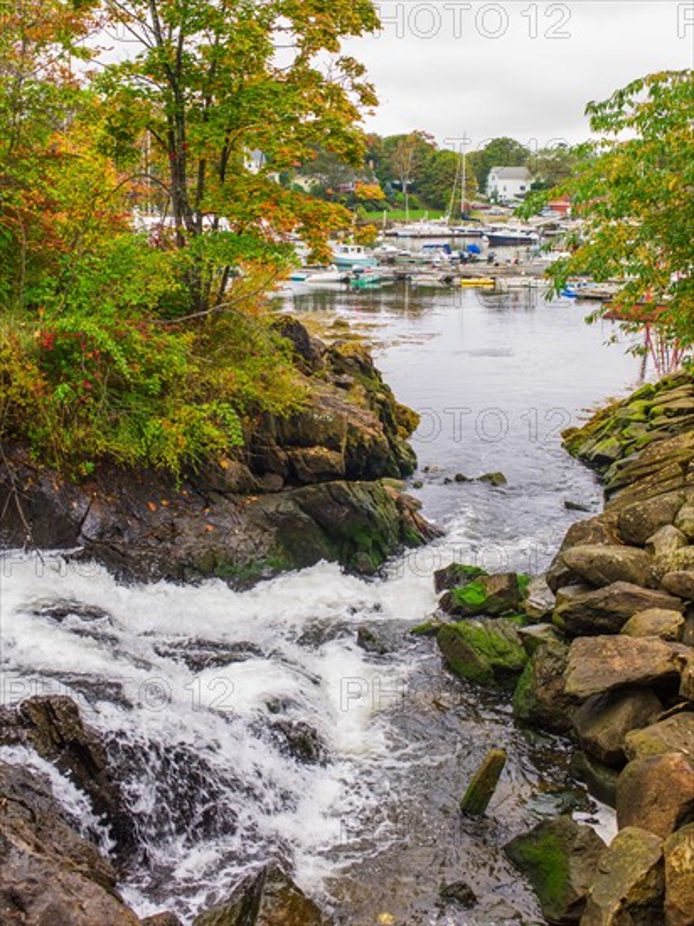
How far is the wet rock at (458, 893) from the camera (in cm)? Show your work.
Edges: (440, 887), (477, 898)
Actual span ≈ 32.5 cm
Span in the image = √((477 - 440)² + (898 - 887)²) = 39 px
Focal length ≈ 810 px
Depth = focal length · actual span / span in the image = 810 · 32.5 / 39 = 675.0 cm
